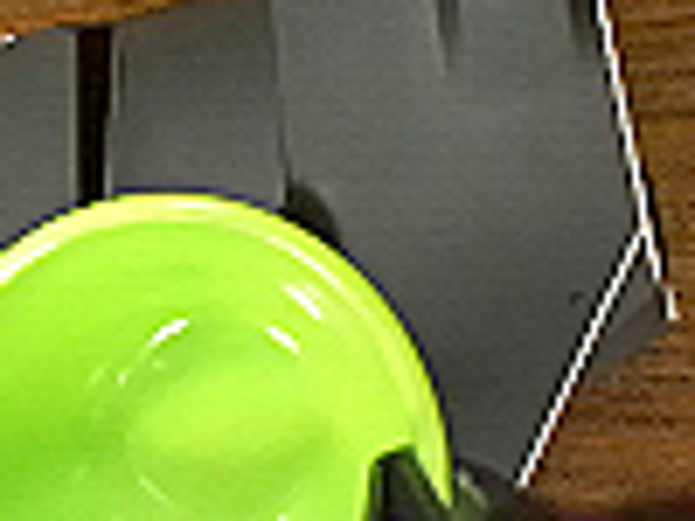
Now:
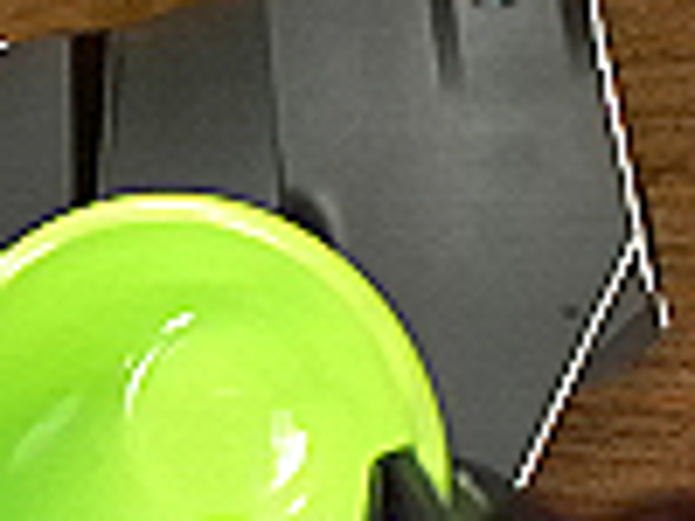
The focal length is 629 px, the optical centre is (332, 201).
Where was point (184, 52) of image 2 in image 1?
[189, 45]
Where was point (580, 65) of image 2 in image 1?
[586, 58]
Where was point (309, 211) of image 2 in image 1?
[314, 205]
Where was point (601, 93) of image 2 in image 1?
[607, 86]
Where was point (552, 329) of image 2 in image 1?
[557, 317]
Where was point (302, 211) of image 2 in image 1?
[307, 206]
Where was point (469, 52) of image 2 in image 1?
[475, 45]
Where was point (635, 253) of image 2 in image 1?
[642, 242]
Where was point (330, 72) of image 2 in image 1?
[335, 66]
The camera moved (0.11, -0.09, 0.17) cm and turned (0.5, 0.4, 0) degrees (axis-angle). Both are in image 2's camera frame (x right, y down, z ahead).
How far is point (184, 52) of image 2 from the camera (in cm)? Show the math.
Same point in image 1: (189, 45)
Lens distortion: small
With the camera's turn undone = (189, 45) rotated by (-0.5, -0.4, 0) degrees = (185, 51)
Shift in x = 185 - 184 = 1 px, too small to triangulate
Depth by eye ≈ 56.7 cm
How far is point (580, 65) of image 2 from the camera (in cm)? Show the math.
Same point in image 1: (586, 58)
Lens distortion: small
With the camera's turn undone = (586, 58) rotated by (-0.5, -0.4, 0) degrees = (580, 64)
Shift in y = 64 - 65 = -1 px, too small to triangulate
Depth by eye ≈ 40.2 cm
